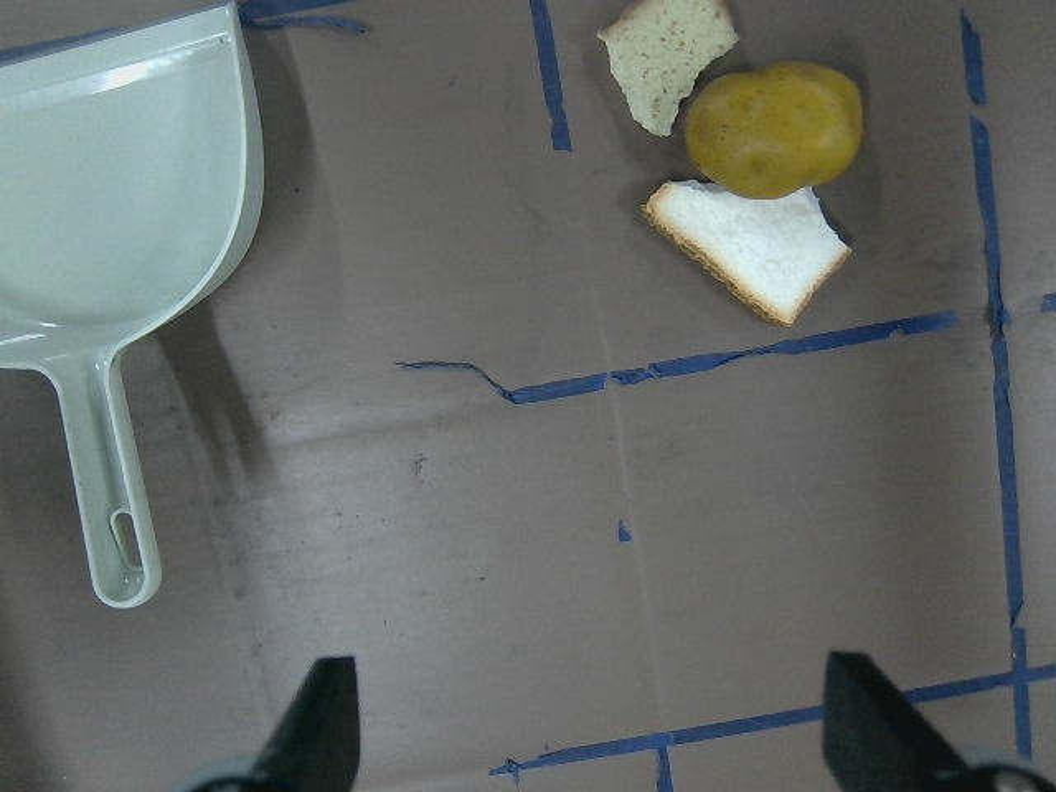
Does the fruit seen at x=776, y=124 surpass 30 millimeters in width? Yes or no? yes
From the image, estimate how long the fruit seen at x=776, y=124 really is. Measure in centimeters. It comes to about 9.1 centimeters.
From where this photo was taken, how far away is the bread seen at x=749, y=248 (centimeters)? Somewhere near 43.3 centimeters.
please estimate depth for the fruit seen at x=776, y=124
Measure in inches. It's about 15.1 inches away.
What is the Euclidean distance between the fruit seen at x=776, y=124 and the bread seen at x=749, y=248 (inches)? Straight line: 2.9 inches.
